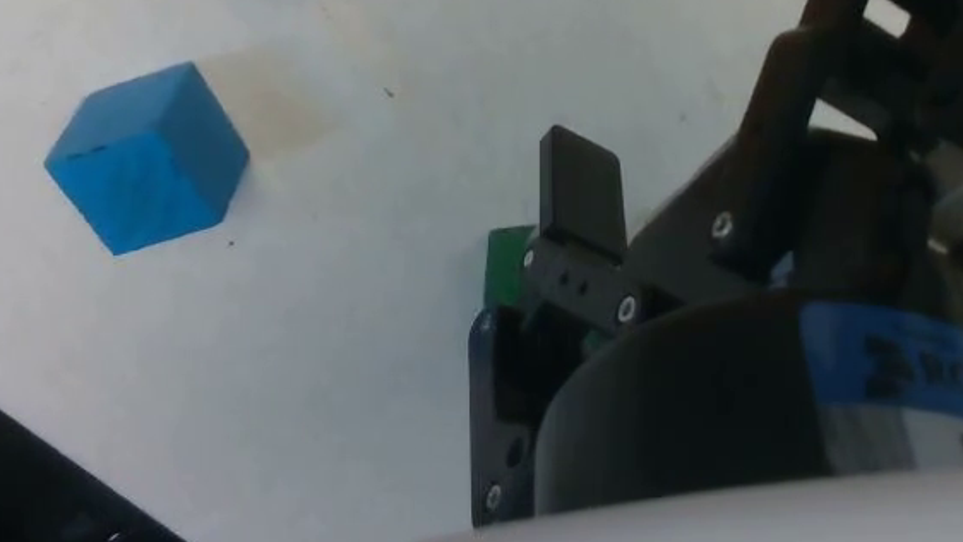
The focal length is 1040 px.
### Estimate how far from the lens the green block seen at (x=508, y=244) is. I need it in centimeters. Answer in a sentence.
From the viewpoint of this photo, the green block seen at (x=508, y=244) is 46.3 centimeters away.

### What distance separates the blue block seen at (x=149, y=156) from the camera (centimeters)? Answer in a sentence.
The blue block seen at (x=149, y=156) lies at roughly 39.2 centimeters from the camera.

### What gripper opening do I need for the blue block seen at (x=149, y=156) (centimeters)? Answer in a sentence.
The breadth of the blue block seen at (x=149, y=156) is about 6.7 centimeters.

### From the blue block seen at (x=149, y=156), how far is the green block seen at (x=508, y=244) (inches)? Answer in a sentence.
The distance separating the blue block seen at (x=149, y=156) and the green block seen at (x=508, y=244) is roughly 6.1 inches.

